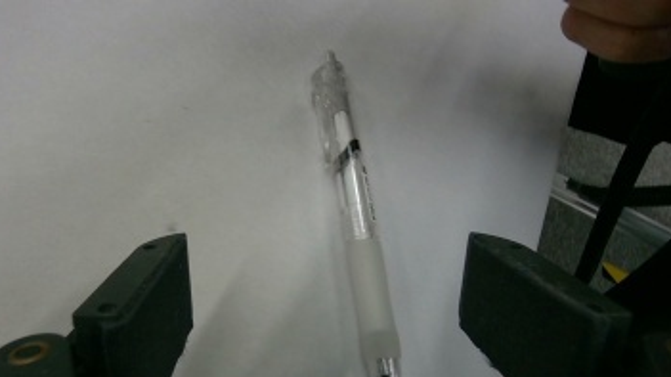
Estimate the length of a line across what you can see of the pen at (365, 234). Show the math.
Actual size ≈ 1.1 cm
Endpoints: (346, 238), (376, 232)
Apparent size = √((376 − 346)² + (238 − 232)²) = 31 px
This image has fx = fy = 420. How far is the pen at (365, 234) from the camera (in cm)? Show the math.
Depth = focal length × actual size / apparent size = 420 × 1.1 / 31 = 14.9 cm
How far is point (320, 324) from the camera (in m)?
0.132
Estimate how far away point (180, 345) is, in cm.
8.8
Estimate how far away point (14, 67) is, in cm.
15.9
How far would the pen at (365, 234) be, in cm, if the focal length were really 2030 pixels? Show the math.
Depth = focal length × actual size / apparent size = 2030 × 1.1 / 31 = 72.0 cm
